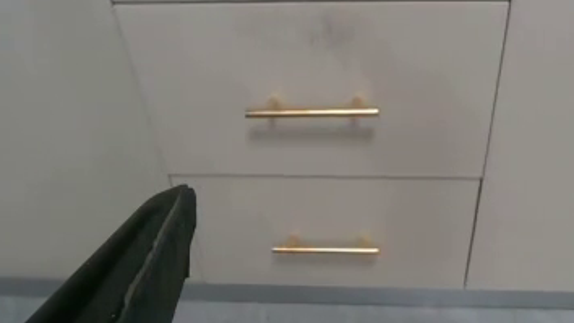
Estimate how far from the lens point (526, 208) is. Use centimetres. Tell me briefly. Point (526, 208) sits 60.0 centimetres from the camera.
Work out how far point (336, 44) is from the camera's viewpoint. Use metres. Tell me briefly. Seen from the camera, point (336, 44) lies at a depth of 0.521 metres.
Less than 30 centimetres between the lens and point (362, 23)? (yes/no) no
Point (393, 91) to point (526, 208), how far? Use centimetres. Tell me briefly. The 3D distance between point (393, 91) and point (526, 208) comes to 22.5 centimetres.
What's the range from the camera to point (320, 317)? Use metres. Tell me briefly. The camera sees point (320, 317) at a depth of 0.808 metres.
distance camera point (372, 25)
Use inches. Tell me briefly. The camera is separated from point (372, 25) by 19.9 inches.
